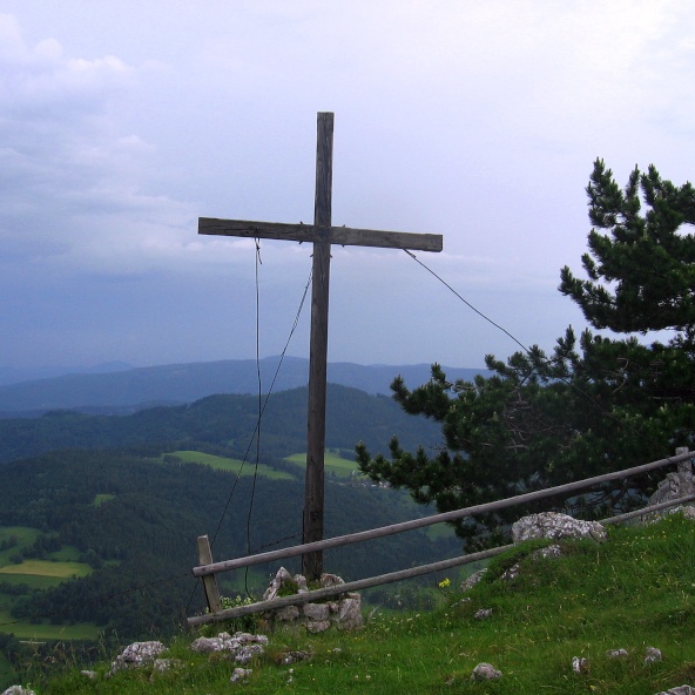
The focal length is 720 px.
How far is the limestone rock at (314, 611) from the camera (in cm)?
907.0
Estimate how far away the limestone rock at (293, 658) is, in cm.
735.9
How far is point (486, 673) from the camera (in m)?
6.17
